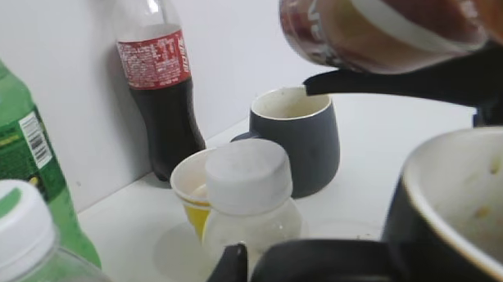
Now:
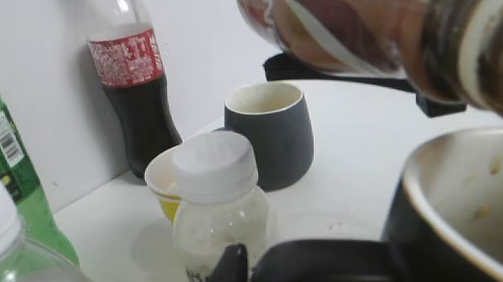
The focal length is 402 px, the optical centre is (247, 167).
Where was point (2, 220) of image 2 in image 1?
[37, 229]
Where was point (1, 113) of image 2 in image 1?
[31, 113]
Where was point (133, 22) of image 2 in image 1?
[162, 23]
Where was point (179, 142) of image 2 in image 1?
[203, 145]
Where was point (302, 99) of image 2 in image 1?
[330, 105]
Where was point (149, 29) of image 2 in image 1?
[178, 31]
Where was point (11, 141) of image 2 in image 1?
[40, 141]
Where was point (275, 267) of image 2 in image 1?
on the gripper
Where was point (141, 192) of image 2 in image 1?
[164, 195]
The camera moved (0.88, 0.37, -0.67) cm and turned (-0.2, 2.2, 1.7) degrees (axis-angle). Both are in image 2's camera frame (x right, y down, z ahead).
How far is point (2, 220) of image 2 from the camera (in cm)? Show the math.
Same point in image 1: (37, 229)
Lens distortion: small
Corrected for the turn = (37, 229) rotated by (0.2, -2.2, -1.7) degrees = (19, 235)
Parallax in x = 19 - 2 = 17 px
Pixels from centre = 19 - 247 = -228 px
Depth = (focal length * move right - pixels from centre * move ahead) / parallax = (402 * 0.88 - (-228) * (-0.67)) / 17 = (353.76 - 152.76) / 17 = 201 / 17 = 11.8 cm
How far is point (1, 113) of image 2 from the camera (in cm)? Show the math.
Same point in image 1: (31, 113)
Lens distortion: small
Corrected for the turn = (31, 113) rotated by (0.2, -2.2, -1.7) degrees = (9, 117)
Parallax in x = 9 - 1 = 8 px, too small to triangulate
Depth ≈ 24.9 cm
